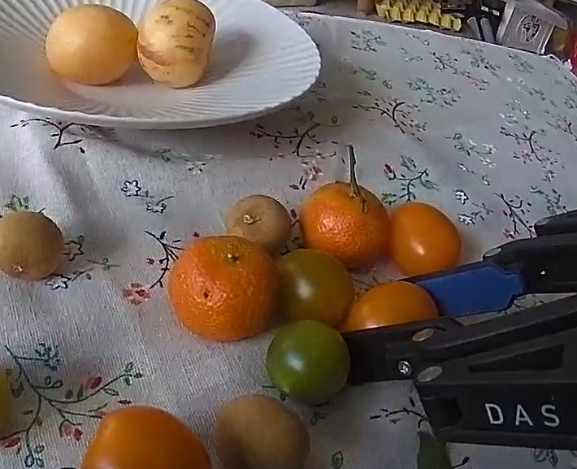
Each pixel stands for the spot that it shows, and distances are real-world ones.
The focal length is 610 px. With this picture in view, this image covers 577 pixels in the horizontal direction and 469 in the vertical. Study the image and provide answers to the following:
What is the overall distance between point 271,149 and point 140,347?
0.471 feet

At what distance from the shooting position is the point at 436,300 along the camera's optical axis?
22.2 cm

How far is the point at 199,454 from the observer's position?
0.137m

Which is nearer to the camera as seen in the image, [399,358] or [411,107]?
[399,358]

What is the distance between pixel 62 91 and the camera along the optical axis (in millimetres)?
295

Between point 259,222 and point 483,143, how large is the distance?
21.4 centimetres

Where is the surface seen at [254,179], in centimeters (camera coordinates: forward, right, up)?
(27.8, -1.5, 2.5)

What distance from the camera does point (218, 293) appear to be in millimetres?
192

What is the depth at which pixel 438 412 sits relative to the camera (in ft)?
0.474

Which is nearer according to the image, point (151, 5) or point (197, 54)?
point (197, 54)

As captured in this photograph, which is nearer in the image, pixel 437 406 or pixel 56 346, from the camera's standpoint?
pixel 437 406

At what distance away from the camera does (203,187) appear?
0.267 metres

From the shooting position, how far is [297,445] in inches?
6.47

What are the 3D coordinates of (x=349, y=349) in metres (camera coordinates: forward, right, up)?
(0.196, 0.021, -0.037)

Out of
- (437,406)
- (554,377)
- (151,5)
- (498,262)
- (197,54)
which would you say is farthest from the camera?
(151,5)

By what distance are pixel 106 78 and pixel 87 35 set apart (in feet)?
0.086

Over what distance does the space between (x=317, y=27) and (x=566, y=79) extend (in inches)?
11.86

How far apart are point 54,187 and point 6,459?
123 millimetres

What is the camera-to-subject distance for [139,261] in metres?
0.225

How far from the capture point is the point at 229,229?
0.780 ft

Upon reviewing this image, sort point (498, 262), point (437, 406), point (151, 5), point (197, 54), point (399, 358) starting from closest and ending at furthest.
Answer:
1. point (437, 406)
2. point (399, 358)
3. point (498, 262)
4. point (197, 54)
5. point (151, 5)

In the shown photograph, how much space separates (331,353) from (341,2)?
1.460m

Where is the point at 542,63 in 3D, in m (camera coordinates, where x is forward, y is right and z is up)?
(0.594, 0.277, 0.189)
